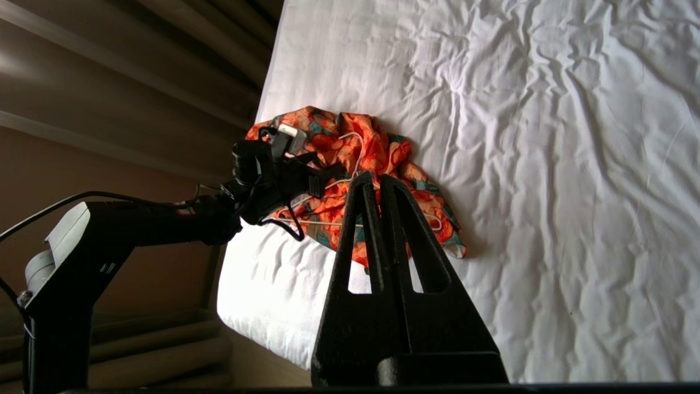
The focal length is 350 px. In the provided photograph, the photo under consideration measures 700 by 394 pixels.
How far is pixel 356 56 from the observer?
896 mm

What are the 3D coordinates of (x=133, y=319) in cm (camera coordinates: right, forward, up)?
(-88.2, 141.4, -47.9)

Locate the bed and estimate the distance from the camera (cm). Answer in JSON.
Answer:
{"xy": [547, 164], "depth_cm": 64.2}

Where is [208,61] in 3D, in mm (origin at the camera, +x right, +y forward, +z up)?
(-721, 1767, 699)

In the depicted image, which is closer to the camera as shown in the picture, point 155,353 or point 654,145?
point 654,145

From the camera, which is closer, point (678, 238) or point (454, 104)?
point (678, 238)

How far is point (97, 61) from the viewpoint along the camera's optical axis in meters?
1.398

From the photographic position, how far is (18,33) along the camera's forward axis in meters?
1.213

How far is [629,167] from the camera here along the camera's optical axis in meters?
0.580

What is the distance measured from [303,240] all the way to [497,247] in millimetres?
440

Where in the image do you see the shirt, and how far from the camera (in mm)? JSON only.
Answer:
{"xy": [378, 148], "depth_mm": 776}

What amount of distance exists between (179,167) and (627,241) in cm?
172.3

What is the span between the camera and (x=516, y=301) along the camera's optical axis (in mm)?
629

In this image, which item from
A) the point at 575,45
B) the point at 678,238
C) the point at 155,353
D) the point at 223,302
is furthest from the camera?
the point at 155,353

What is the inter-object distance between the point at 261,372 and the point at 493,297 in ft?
4.293

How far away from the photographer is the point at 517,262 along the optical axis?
25.21 inches

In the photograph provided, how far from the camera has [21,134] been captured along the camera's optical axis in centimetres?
123.0

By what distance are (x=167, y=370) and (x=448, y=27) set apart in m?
1.575

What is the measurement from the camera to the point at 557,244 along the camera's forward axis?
0.614 metres
